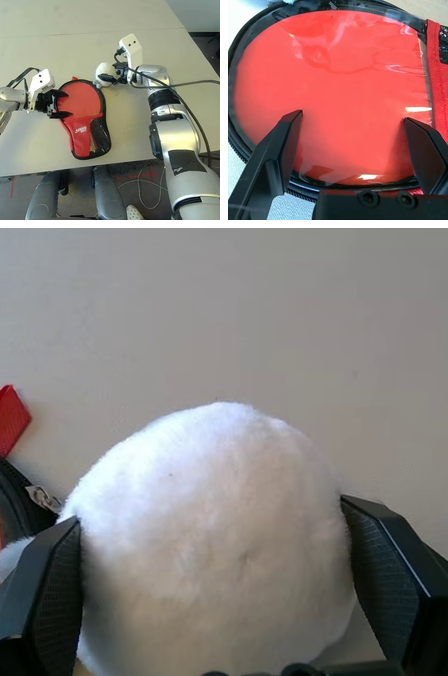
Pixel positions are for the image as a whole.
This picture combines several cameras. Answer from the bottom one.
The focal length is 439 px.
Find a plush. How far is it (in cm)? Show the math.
Position in the image: (212, 552)
Opposite edges: (84, 559), (345, 525)
Apparent size = sqrt((345 - 84)^2 + (559 - 525)^2) = 263 px
Real size ≈ 7.5 cm
Depth = focal length * real size / apparent size = 439 * 7.5 / 263 = 12.5 cm
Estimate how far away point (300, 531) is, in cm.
12.1
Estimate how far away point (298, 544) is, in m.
0.12
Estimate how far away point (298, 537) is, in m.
0.12
